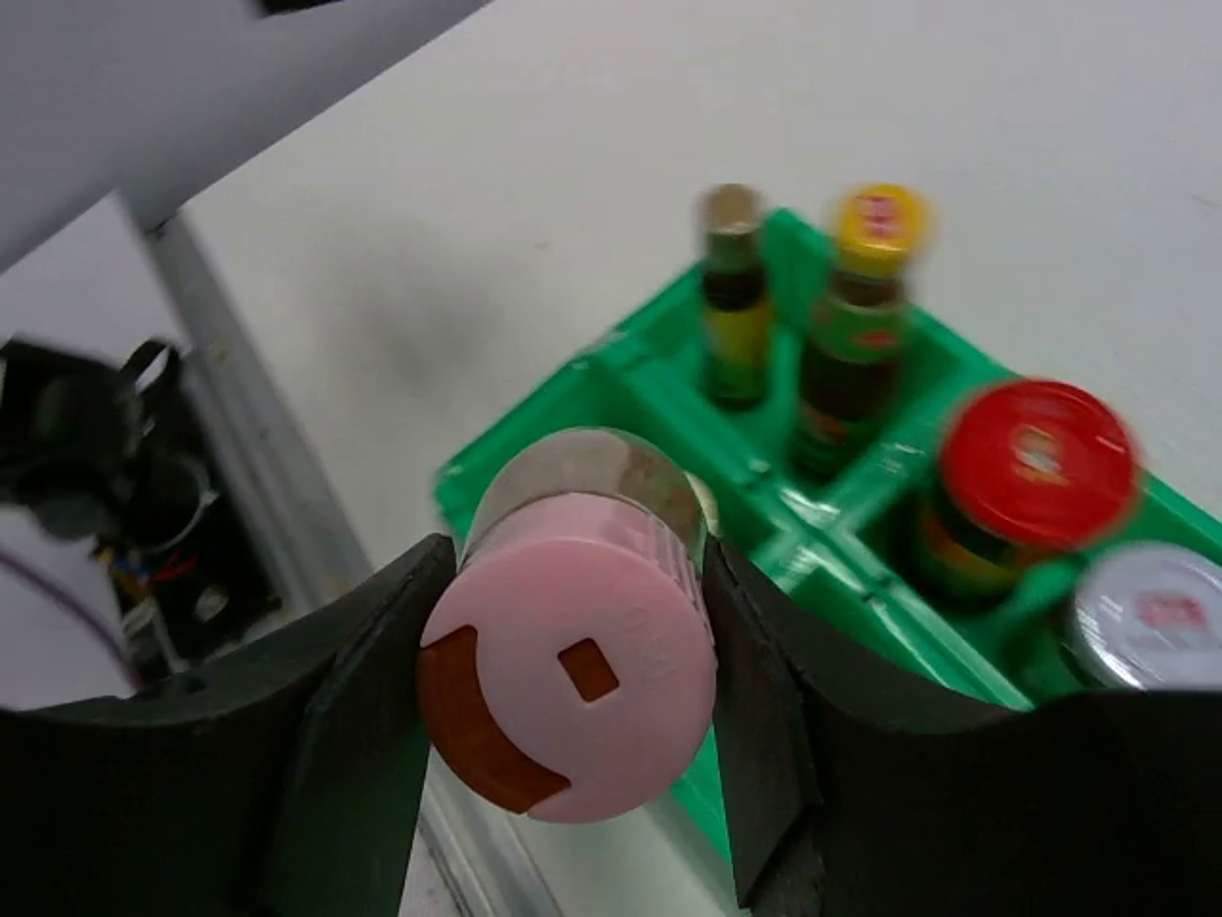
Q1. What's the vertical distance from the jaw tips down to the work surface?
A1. ~0.262 meters

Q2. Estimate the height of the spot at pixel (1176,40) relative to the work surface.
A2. ~0.000 meters

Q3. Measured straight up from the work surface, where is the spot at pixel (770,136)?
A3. ~0.000 meters

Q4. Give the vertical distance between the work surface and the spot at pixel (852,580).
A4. ~0.080 meters

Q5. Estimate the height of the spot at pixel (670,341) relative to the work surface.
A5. ~0.025 meters

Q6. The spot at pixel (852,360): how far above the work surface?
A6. ~0.125 meters

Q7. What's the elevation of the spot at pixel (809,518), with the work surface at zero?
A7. ~0.084 meters

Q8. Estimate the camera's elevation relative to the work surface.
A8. ~0.403 meters

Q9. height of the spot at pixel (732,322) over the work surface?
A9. ~0.092 meters

